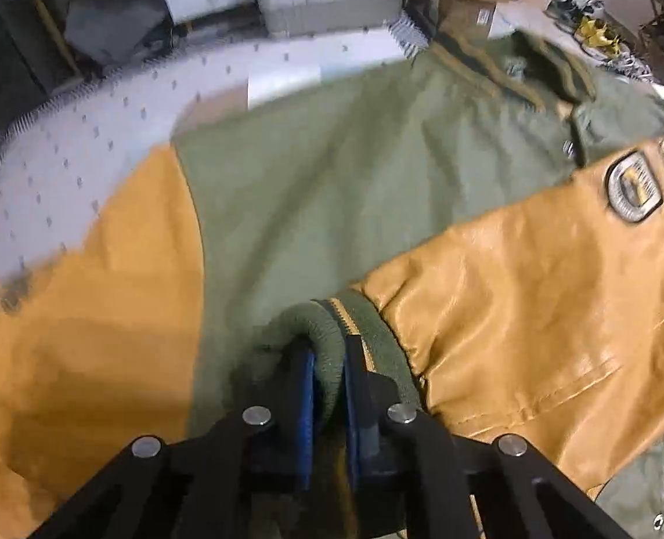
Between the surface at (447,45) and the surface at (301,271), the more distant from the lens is the surface at (447,45).
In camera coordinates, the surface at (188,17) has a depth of ninety-eight centimetres.
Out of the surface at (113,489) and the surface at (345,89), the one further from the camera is the surface at (345,89).
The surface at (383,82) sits twenty-two centimetres from the camera.
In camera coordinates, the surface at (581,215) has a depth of sixteen centimetres.
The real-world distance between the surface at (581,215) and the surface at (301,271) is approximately fifteen centimetres.
